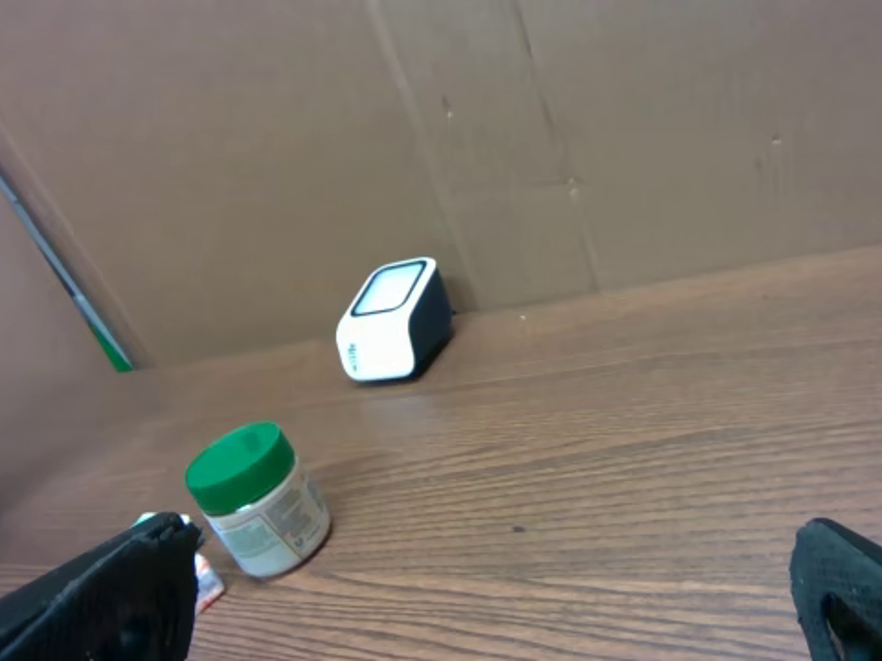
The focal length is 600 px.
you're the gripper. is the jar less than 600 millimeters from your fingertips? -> yes
